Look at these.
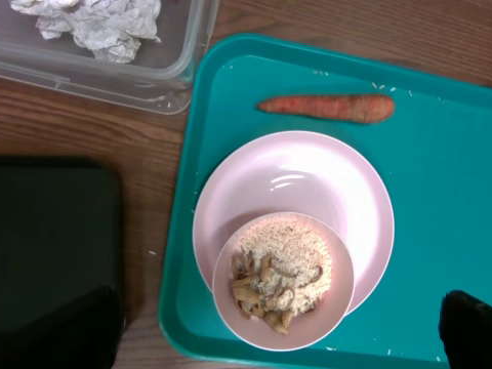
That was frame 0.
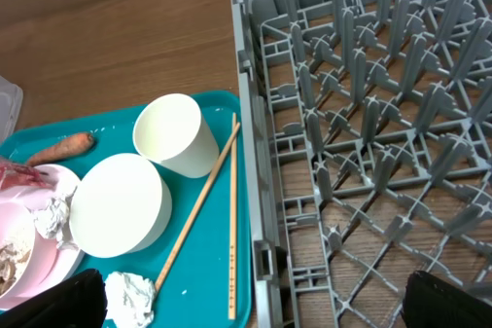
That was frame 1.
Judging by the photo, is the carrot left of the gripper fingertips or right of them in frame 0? right
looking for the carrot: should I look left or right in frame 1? left
